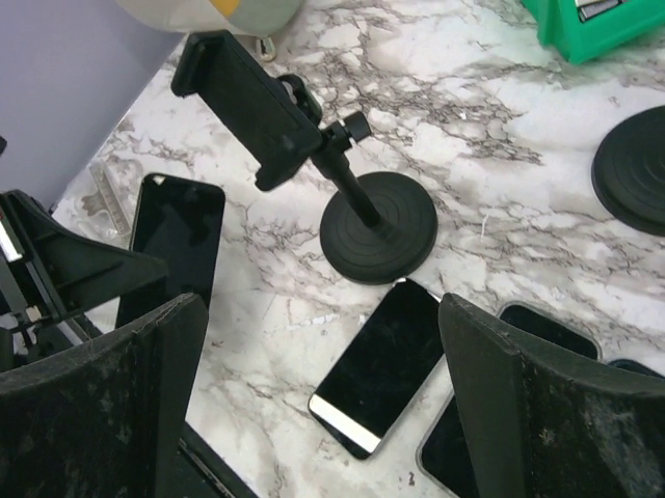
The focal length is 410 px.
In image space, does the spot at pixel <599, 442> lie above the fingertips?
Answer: No.
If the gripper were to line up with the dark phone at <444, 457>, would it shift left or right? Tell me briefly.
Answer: To reach the dark phone at <444, 457>, the hand has to go right.
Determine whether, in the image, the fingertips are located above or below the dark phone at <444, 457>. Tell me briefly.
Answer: In the image, the fingertips are above the dark phone at <444, 457>.
